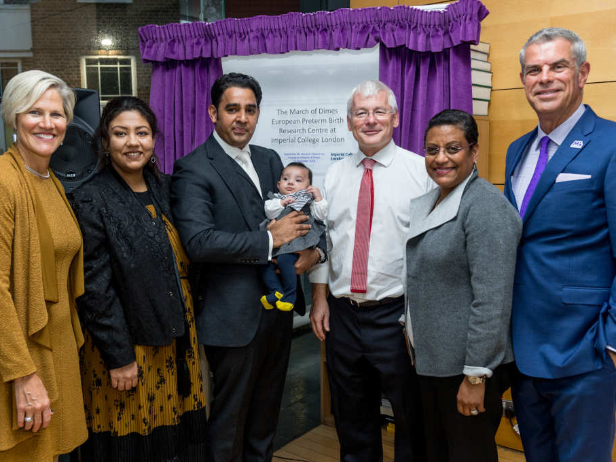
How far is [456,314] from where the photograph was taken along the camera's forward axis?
184 centimetres

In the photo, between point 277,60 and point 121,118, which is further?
point 277,60

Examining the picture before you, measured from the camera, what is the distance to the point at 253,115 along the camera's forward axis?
2298mm

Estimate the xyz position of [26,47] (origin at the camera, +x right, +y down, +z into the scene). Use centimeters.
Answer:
(-447, -291, 839)

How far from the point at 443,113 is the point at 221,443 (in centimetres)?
158

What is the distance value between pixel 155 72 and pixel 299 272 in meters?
1.92

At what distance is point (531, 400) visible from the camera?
1.85 metres

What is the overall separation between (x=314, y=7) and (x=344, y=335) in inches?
123

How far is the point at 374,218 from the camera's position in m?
2.24

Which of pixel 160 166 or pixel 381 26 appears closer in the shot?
pixel 381 26

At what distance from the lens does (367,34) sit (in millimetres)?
2914

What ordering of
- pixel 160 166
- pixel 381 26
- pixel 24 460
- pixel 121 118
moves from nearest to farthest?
pixel 24 460 < pixel 121 118 < pixel 381 26 < pixel 160 166

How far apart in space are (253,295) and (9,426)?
3.14 ft

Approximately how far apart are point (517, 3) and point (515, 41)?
0.21 metres

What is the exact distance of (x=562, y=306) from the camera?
5.67 ft

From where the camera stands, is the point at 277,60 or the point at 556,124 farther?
the point at 277,60

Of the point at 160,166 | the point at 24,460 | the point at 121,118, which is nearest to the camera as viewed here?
the point at 24,460

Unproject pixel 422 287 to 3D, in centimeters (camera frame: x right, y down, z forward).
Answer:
(40, 20, 190)

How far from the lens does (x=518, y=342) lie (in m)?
1.82

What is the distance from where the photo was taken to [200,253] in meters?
2.04

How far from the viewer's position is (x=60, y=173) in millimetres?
2259

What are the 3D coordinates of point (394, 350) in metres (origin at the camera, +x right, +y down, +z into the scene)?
(0.36, 0.49, 2.22)

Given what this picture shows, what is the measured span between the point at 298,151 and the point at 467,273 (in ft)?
5.51
